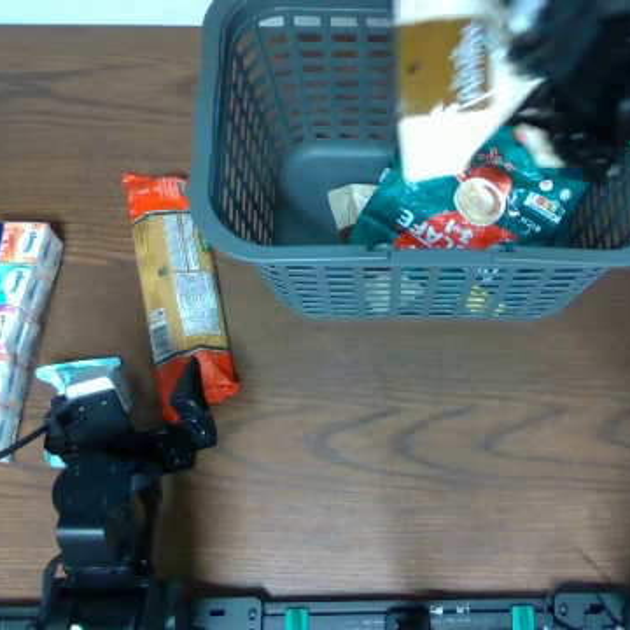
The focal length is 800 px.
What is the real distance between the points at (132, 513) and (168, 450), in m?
0.111
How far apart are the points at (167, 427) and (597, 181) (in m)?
0.415
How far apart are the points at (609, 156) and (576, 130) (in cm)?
4.2
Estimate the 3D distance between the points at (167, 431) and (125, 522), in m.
0.105
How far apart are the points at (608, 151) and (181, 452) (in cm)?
44.8
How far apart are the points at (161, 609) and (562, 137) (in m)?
0.506
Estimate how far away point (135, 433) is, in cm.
70.3
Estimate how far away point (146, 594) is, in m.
0.626
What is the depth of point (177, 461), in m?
0.735
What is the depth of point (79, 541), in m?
0.577
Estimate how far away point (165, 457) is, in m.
0.728
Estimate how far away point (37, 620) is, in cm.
61.2
